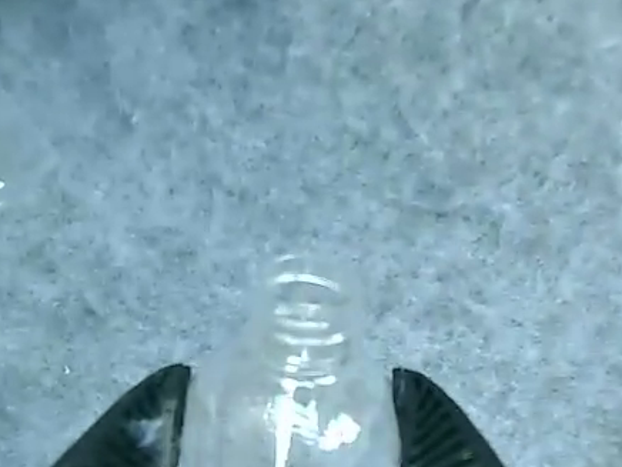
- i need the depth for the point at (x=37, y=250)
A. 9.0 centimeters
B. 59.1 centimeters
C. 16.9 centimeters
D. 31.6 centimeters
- C
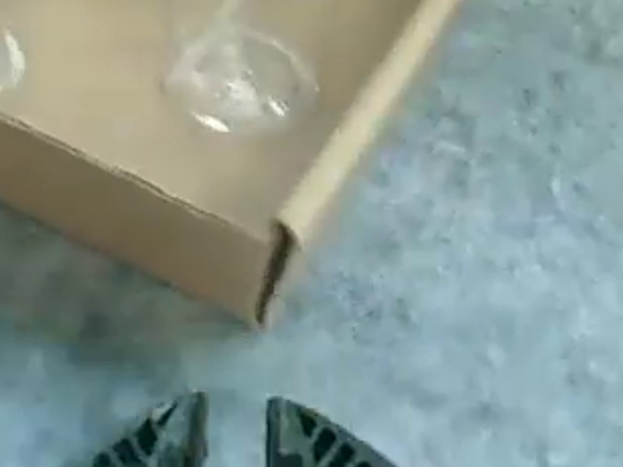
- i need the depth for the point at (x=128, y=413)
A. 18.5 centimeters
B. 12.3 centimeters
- A
